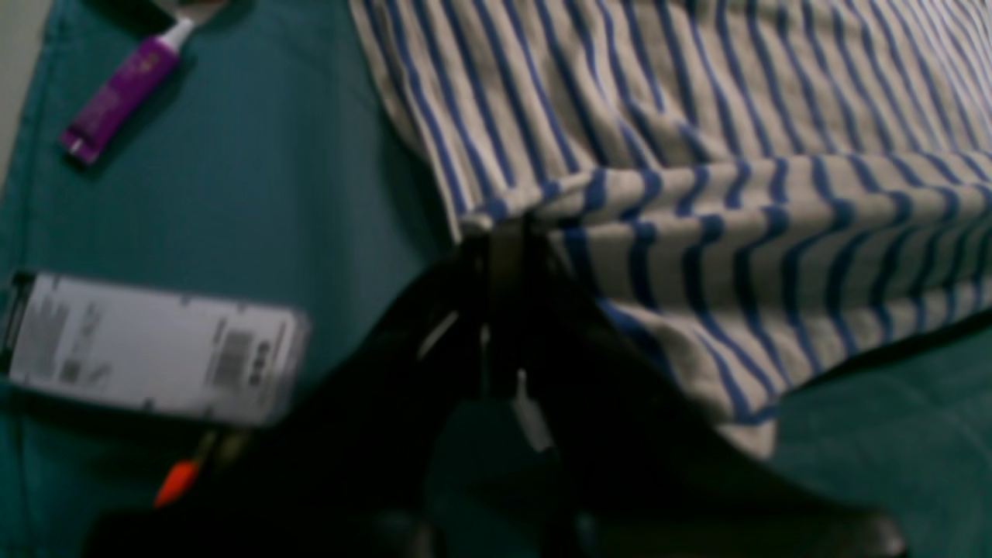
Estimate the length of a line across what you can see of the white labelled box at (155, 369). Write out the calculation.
Actual size ~ 5.0 cm
Endpoints: (149, 413), (166, 292)
Size in the image = sqrt((166 - 149)**2 + (413 - 292)**2) = 122 px
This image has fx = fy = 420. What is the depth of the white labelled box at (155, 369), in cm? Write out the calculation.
Distance = focal length * actual size / size in the image = 420 * 5.0 / 122 = 17.2 cm
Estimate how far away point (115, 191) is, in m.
0.21
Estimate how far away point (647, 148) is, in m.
0.22
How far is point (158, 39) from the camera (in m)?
0.22
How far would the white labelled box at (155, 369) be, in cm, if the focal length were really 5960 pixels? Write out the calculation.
Distance = focal length * actual size / size in the image = 5960 * 5.0 / 122 = 244.3 cm
